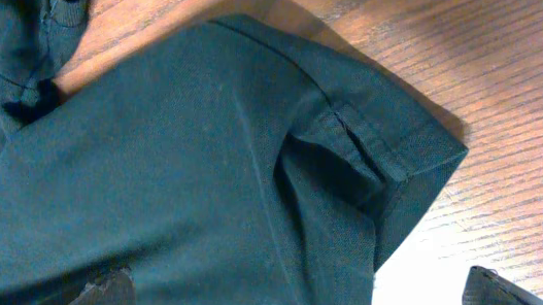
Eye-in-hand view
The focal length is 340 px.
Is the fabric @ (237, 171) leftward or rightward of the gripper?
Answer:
The fabric @ (237, 171) lies to the gripper's left.
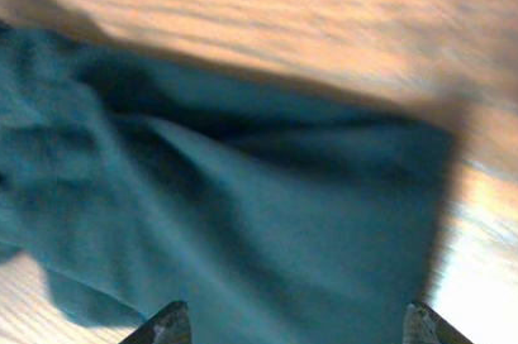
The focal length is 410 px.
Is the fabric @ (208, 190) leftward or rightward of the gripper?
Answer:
The fabric @ (208, 190) lies to the gripper's left.
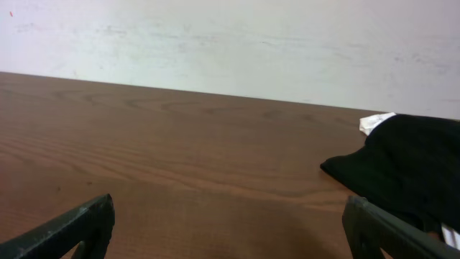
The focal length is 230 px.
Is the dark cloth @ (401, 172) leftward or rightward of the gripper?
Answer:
The dark cloth @ (401, 172) lies to the gripper's right.
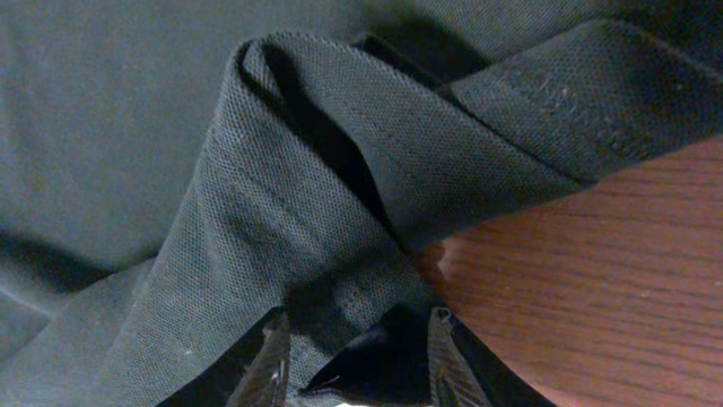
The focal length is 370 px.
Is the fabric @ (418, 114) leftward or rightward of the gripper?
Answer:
The fabric @ (418, 114) lies to the gripper's right.
